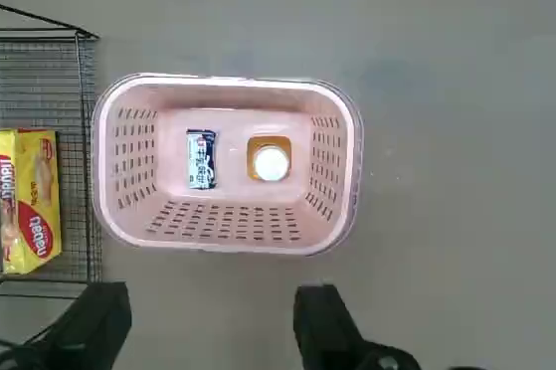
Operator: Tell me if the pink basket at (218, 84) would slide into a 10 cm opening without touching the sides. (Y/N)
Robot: N
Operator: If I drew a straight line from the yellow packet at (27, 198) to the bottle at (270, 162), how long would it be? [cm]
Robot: 35.7
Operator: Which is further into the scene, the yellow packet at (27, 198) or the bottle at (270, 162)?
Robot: yellow packet
